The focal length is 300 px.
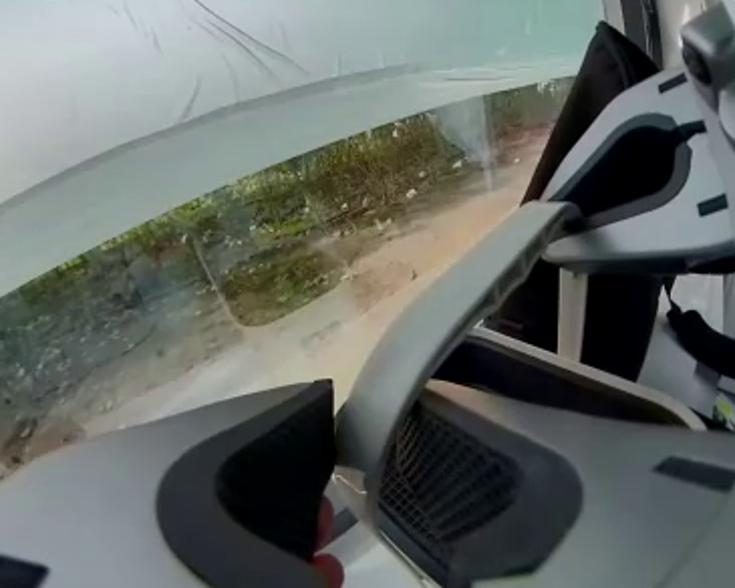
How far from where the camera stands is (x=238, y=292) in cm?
34.3

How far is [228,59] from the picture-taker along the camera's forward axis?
147 mm

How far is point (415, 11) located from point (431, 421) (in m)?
0.325

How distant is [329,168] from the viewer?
0.337m

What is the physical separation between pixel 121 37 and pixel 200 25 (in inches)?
1.96

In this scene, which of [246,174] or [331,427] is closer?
[331,427]

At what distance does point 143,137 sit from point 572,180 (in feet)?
0.812

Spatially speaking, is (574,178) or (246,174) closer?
(574,178)

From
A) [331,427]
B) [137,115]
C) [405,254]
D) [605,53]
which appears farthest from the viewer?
[405,254]

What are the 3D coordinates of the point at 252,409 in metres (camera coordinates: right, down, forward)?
(-0.031, 0.033, 0.082)

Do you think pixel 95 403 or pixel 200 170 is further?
pixel 95 403

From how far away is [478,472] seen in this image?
72mm

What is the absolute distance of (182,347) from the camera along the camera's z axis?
331 mm

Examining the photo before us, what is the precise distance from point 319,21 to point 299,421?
25.2 centimetres

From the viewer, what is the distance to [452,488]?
81 millimetres

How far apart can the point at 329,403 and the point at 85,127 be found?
197mm

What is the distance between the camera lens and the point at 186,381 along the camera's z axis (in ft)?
1.156

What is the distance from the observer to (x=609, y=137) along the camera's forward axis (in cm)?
11.6

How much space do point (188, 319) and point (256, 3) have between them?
319 mm

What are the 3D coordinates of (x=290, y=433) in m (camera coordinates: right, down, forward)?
(-0.021, 0.040, 0.083)

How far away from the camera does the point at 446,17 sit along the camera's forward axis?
0.754ft

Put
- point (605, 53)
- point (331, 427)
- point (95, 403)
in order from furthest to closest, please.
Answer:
point (95, 403) > point (605, 53) > point (331, 427)

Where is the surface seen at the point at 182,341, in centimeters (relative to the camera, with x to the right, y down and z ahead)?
(-21.6, 6.2, 32.8)
